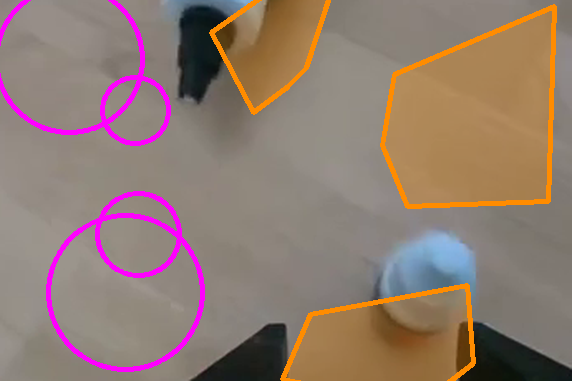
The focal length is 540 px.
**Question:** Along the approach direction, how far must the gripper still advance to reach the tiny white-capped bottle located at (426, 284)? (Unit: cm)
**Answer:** 1.6 cm

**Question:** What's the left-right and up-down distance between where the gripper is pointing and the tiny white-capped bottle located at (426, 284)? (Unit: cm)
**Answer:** 1.4 cm to the right, 0.6 cm up

